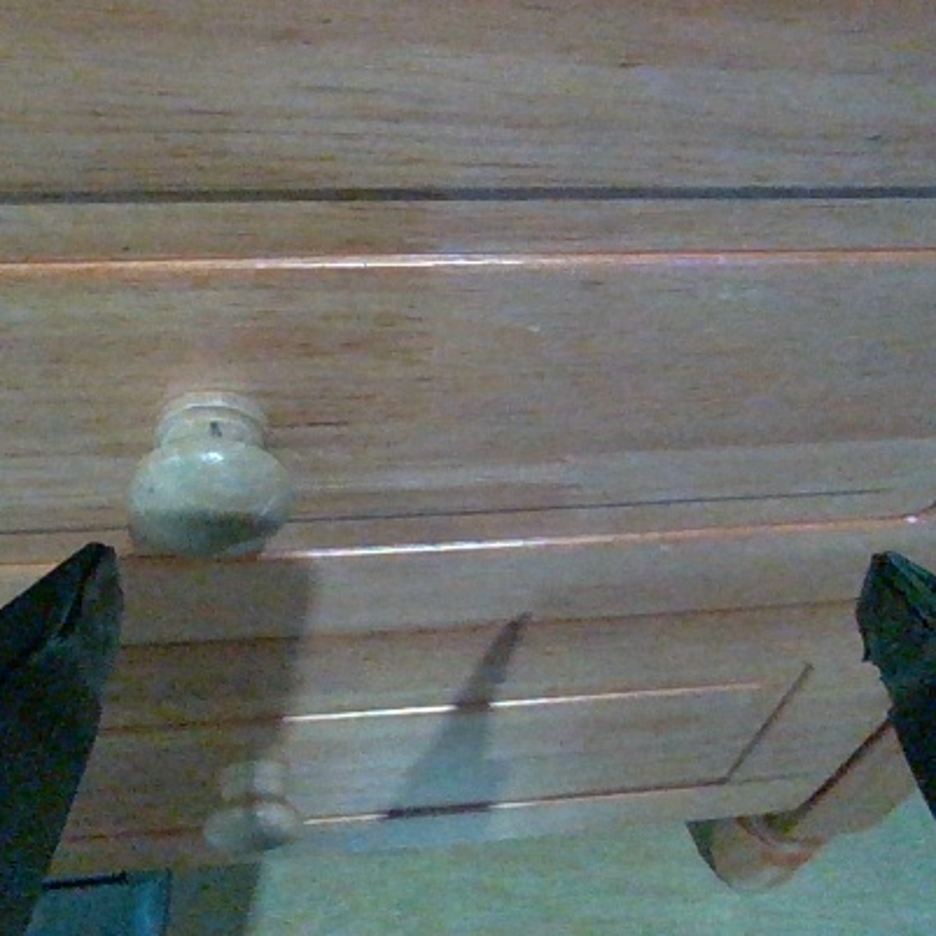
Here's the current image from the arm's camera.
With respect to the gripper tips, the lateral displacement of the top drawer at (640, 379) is 0.028 m to the right.
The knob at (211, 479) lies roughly 0.047 m from the fingertips.
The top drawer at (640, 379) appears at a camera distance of 0.146 m.
